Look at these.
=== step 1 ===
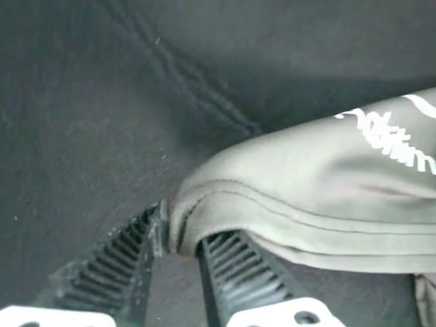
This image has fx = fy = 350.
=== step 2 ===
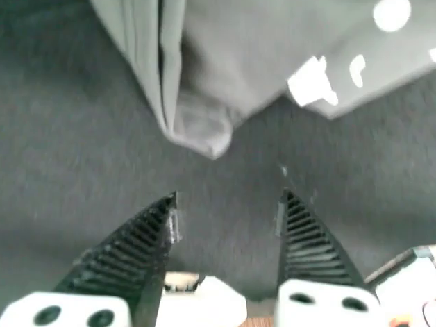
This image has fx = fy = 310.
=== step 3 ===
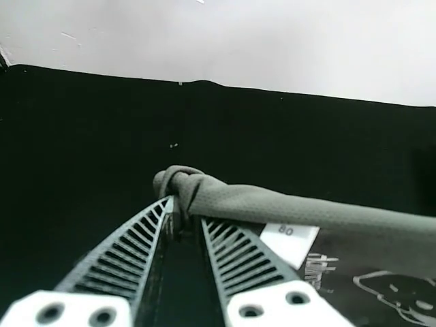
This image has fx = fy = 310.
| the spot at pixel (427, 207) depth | 41 cm |
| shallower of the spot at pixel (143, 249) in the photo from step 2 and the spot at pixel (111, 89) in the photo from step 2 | the spot at pixel (143, 249) in the photo from step 2 |
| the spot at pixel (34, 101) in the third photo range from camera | 55 cm |
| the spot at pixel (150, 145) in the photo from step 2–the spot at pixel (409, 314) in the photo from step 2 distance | 22 cm |
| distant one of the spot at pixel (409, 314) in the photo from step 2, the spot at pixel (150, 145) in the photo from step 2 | the spot at pixel (409, 314) in the photo from step 2 |
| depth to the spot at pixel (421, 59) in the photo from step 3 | 51 cm |
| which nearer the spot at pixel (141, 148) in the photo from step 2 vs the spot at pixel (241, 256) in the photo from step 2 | the spot at pixel (141, 148) in the photo from step 2 |
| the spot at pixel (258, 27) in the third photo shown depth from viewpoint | 51 cm |
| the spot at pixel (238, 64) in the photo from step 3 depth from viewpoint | 55 cm |
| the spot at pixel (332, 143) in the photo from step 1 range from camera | 16 cm |
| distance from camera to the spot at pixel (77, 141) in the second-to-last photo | 17 cm |
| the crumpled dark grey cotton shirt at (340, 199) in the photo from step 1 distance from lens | 16 cm |
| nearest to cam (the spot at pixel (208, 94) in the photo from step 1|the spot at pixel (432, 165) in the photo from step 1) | the spot at pixel (432, 165) in the photo from step 1 |
